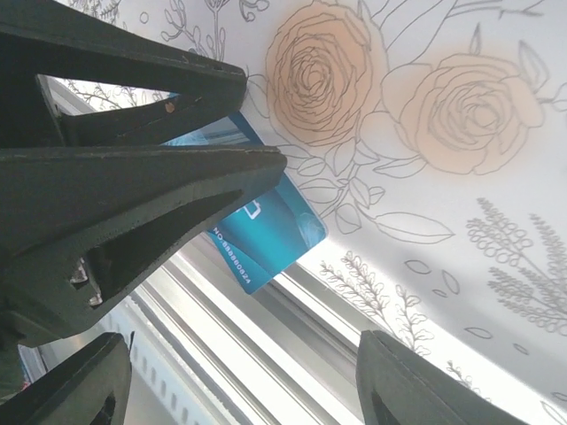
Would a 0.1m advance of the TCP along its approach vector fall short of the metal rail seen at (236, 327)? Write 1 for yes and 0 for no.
0
